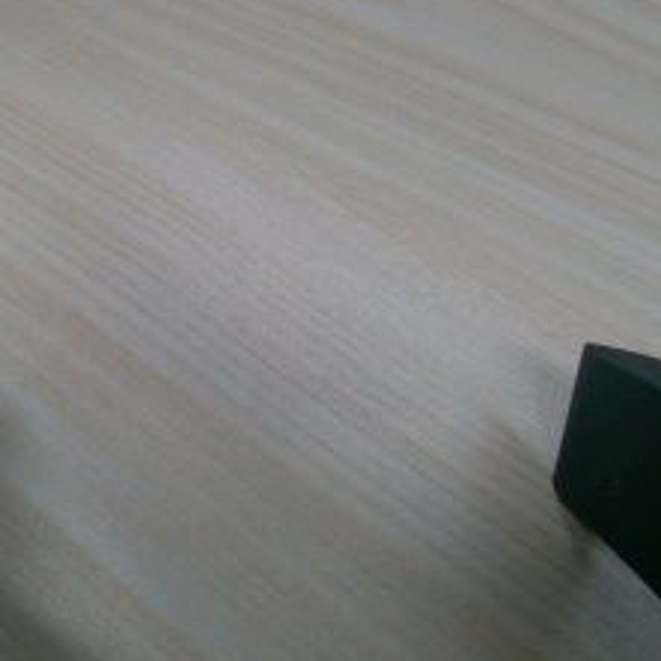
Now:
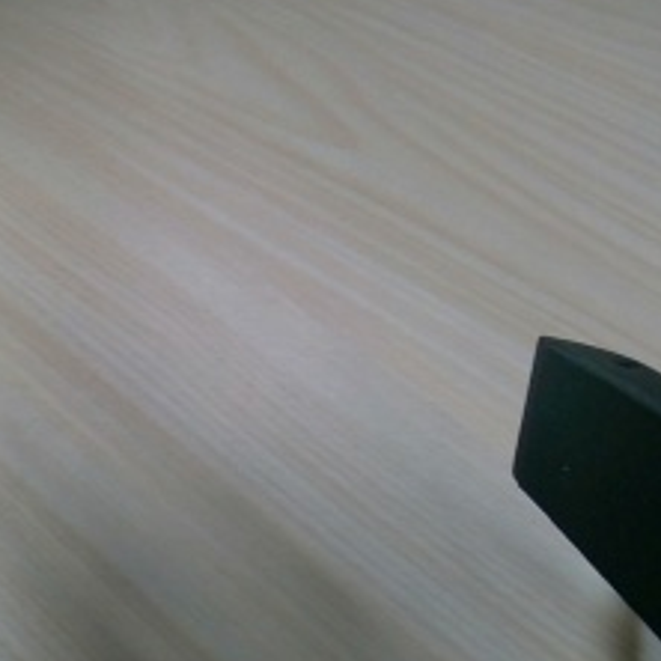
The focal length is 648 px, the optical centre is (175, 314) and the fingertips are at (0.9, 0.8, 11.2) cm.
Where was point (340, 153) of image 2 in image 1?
[381, 9]
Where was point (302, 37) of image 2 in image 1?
out of view
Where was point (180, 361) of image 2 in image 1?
[184, 285]
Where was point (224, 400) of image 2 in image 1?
[246, 332]
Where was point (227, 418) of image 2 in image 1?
[251, 356]
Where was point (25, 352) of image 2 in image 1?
out of view
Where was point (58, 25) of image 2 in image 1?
out of view
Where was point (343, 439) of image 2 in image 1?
[410, 375]
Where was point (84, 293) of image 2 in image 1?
[55, 206]
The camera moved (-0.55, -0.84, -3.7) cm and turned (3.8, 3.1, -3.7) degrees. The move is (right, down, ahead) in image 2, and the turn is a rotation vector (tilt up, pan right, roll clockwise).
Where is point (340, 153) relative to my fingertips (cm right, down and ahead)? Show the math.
Same point in image 1: (381, 9)
Lens distortion: small
Without the rotation = (381, 9) rotated by (-3.8, -3.1, 3.7) degrees = (355, 76)
Shift in y = 76 − 153 = -77 px
Pixels from centre = 76 − 314 = -238 px
Depth = (focal length × move down − pixels from centre × move ahead) / shift = (648 × (-0.84) − (-238) × (-3.7)) / (-77) = (-544.32 − 880.6) / (-77) = -1424.92 / (-77) = 18.5 cm
Right of the camera = (x − centre x) × depth / focal length = (340 − 175) × 18.5 / 648 = 4.7 cm
Down from the camera = (y − centre y) × depth / focal length = (153 − 314) × 18.5 / 648 = -4.6 cm
Offset = (right, down, depth) − fingertips = (4.7, -4.6, 18.5) − (0.9, 0.8, 11.2) = (3.8, -5.4, 7.3) cm
Would closing now pinch that exact spot? no
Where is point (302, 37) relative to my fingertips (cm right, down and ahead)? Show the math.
Same point in image 1: out of view, so can't triangulate
Depth ≈ 20.9 cm
Right of the camera = (x − centre x) × depth / focal length = (302 − 175) × 20.9 / 648 = 4.1 cm
Down from the camera = (y − centre y) × depth / focal length = (37 − 314) × 20.9 / 648 = -8.9 cm
Offset = (right, down, depth) − fingertips = (4.1, -8.9, 20.9) − (0.9, 0.8, 11.2) = (3.2, -9.7, 9.7) cm
Would closing now pinch that exact spot? no
